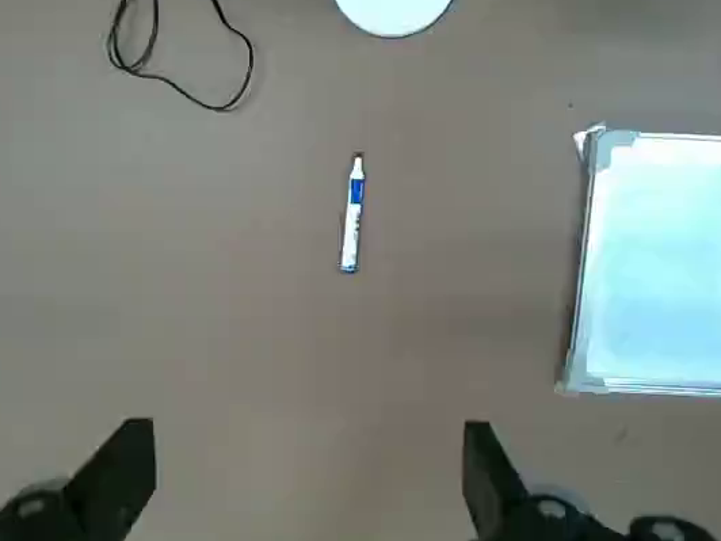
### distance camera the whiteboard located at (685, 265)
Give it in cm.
~59.7 centimetres

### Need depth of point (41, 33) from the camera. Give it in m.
~0.570 metres

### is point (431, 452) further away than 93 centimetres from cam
no

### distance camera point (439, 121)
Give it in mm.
~585 millimetres

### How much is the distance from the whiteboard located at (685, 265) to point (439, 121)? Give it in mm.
~317 millimetres

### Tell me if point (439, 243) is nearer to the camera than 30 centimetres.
no

